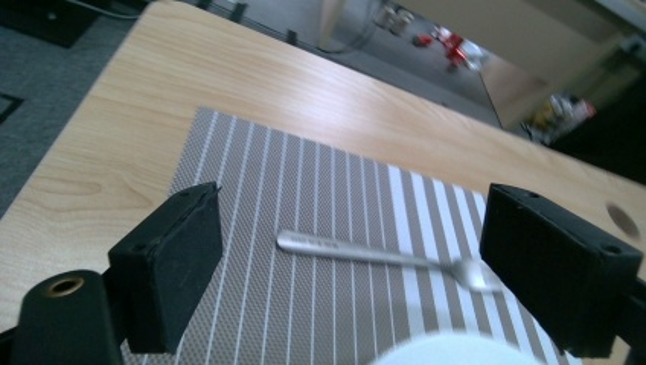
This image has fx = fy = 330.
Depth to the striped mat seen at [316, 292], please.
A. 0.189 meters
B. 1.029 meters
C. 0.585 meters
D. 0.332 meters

A. 0.189 meters

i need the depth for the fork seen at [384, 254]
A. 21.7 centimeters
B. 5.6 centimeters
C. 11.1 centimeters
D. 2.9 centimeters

A. 21.7 centimeters

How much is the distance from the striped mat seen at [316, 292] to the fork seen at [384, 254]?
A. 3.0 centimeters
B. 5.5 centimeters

B. 5.5 centimeters

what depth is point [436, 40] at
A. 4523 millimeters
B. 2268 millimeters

B. 2268 millimeters

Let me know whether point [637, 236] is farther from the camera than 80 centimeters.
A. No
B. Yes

A. No

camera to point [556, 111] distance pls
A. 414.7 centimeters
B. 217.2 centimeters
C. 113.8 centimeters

B. 217.2 centimeters

